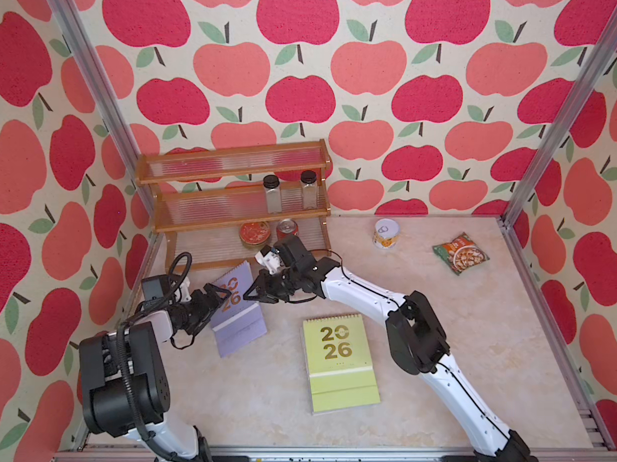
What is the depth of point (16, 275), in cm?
67.1
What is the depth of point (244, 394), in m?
0.869
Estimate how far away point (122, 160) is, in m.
1.057
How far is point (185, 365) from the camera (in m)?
0.907
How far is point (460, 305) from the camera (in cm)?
101.6
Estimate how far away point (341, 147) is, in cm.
107.5
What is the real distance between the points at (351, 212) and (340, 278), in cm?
54.8
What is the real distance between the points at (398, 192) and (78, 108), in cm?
90.0
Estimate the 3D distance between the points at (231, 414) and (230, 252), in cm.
48.1
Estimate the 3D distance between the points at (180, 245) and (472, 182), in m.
0.943
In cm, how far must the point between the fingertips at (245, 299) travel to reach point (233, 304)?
4.0
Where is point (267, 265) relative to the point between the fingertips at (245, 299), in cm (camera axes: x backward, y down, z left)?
2.8, -8.7, -6.1
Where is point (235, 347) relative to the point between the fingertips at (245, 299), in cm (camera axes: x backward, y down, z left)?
1.6, 12.1, 2.1
